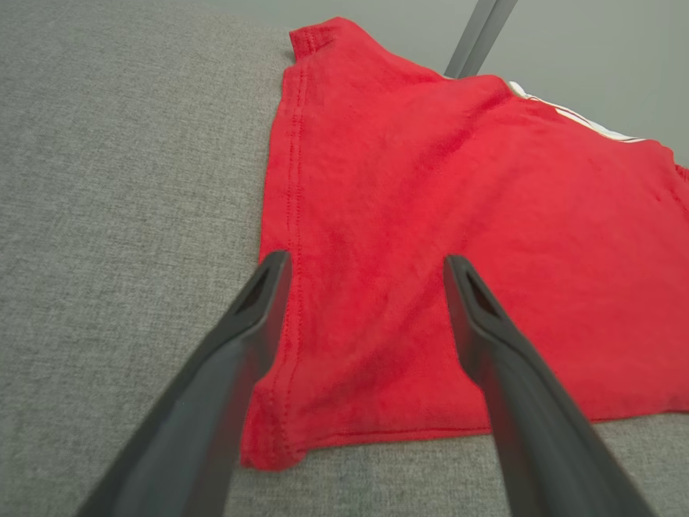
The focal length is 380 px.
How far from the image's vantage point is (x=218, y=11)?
0.320 m

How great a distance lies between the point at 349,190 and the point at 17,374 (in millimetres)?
154

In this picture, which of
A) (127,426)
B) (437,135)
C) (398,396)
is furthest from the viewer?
(437,135)

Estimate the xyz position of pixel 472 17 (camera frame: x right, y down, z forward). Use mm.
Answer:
(220, -413, 623)

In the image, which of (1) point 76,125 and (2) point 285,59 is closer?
(1) point 76,125

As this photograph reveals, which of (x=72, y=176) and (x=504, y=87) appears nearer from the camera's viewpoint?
(x=72, y=176)

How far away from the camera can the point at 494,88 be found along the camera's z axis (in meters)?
0.313

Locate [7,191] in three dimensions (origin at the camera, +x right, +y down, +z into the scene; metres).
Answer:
(-0.139, -0.028, 0.153)

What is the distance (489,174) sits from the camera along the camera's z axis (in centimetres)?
24.7

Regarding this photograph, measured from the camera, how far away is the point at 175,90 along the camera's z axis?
22.3 cm

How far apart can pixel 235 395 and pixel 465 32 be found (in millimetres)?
745

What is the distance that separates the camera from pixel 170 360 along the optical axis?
0.442 ft

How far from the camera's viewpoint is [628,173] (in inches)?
12.72

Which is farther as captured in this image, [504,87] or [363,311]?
[504,87]

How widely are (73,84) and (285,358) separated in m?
0.194

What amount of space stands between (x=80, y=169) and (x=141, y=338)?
3.51 inches

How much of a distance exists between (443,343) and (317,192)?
96mm

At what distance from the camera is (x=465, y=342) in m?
0.085

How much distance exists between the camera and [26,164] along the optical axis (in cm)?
16.3

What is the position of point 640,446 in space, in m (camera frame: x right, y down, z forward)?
(0.137, 0.087, 0.169)

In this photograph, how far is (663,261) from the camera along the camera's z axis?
0.814 feet

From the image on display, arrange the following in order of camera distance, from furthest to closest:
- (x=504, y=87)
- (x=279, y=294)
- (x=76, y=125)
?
(x=504, y=87) → (x=76, y=125) → (x=279, y=294)

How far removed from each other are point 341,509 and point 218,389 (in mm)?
84
